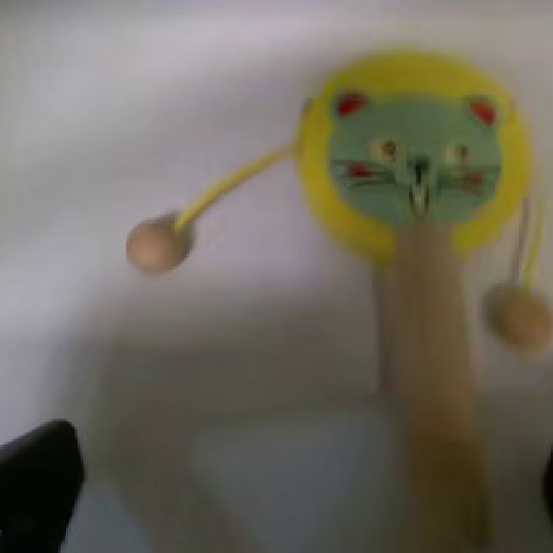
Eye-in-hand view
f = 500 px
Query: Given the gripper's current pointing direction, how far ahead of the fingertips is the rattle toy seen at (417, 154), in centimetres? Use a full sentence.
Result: Depth-wise, along the approach, the rattle toy seen at (417, 154) lies in front of the fingers by 4.2 centimetres.
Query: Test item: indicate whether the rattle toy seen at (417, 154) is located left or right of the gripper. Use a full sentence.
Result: To center on the rattle toy seen at (417, 154), the arm must translate right.
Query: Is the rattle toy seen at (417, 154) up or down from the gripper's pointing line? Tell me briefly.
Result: It's up in the gripper's frame.
